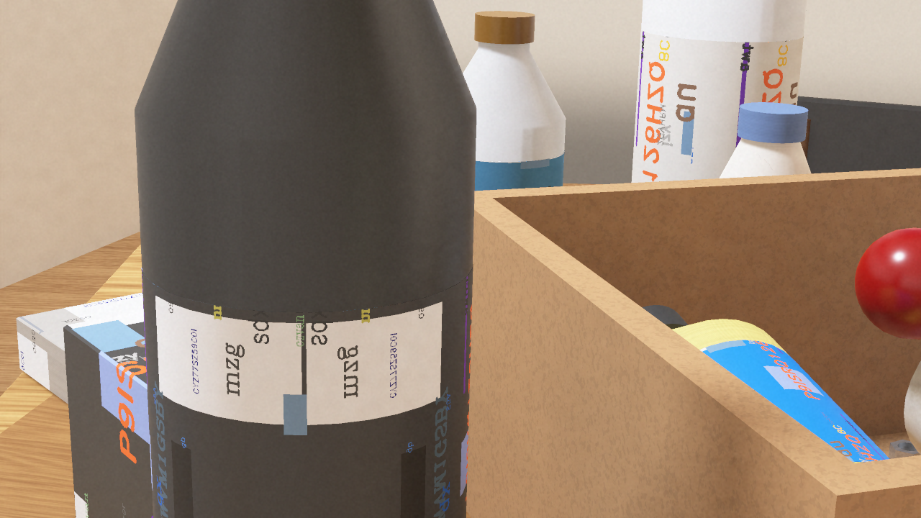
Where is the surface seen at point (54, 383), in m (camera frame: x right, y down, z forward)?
(-0.187, 0.057, 0.604)

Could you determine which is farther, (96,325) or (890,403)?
(890,403)

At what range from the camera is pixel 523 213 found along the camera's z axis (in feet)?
1.629

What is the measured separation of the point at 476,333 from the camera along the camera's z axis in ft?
1.576

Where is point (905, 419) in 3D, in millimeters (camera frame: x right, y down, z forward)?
(165, 59, 486)

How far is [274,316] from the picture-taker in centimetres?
26.9

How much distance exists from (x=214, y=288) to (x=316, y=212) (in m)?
0.028

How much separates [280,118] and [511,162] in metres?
0.389

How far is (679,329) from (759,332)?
0.087 feet

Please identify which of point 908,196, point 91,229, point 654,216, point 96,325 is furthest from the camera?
point 91,229

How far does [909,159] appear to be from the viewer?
6.207 feet

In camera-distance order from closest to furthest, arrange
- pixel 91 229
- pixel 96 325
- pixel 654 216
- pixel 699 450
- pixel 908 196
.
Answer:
pixel 699 450 → pixel 96 325 → pixel 654 216 → pixel 908 196 → pixel 91 229

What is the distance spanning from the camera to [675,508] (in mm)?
332

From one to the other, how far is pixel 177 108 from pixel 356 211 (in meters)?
0.042

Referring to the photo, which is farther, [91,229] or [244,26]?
[91,229]

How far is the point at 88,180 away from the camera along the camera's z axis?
13.117 feet

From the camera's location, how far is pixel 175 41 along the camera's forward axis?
0.274 metres

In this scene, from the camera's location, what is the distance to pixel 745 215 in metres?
0.526

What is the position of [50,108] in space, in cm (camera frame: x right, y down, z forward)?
(-118.4, -43.5, 378.8)

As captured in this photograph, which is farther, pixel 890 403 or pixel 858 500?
pixel 890 403

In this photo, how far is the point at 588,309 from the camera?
0.377 metres
